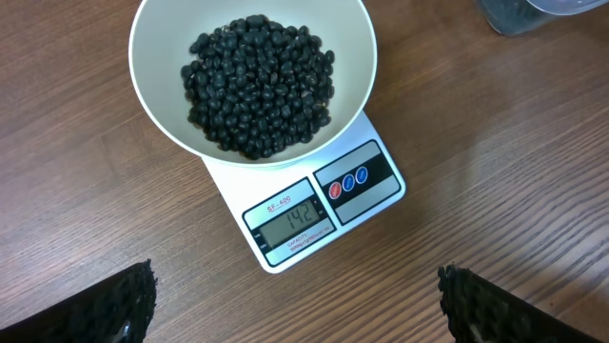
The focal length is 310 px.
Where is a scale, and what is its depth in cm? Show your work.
Location: (299, 204)
Endpoints: (236, 218), (380, 138)
Size in the image = sqrt((380 - 236)^2 + (218 - 138)^2) = 165 px
True size: about 15.1 cm
Depth = focal length * true size / size in the image = 310 * 15.1 / 165 = 28.4 cm
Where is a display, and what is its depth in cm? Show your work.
Location: (286, 225)
Endpoints: (265, 238), (313, 209)
Size in the image = sqrt((313 - 265)^2 + (238 - 209)^2) = 56 px
True size: about 5.0 cm
Depth = focal length * true size / size in the image = 310 * 5.0 / 56 = 27.7 cm
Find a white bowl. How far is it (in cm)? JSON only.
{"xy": [172, 20], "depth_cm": 23.6}
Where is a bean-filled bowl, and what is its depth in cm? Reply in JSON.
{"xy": [254, 70], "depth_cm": 25.8}
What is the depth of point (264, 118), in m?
0.253
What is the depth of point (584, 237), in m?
0.315
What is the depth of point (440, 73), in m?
0.333
